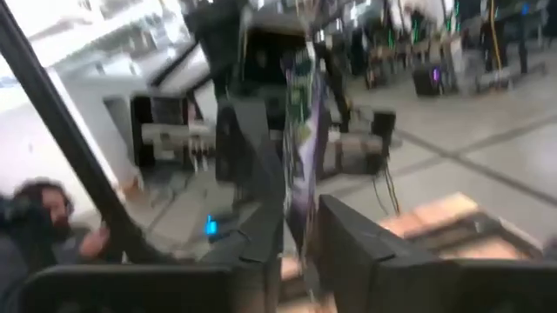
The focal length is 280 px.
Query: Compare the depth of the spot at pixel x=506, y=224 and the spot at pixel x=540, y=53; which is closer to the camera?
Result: spot at pixel x=506, y=224
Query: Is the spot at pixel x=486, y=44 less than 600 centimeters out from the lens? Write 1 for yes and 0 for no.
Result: 1
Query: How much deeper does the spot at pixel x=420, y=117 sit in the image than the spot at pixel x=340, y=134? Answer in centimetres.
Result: 387
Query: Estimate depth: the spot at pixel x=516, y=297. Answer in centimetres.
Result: 4
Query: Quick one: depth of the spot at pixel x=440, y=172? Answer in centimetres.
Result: 256
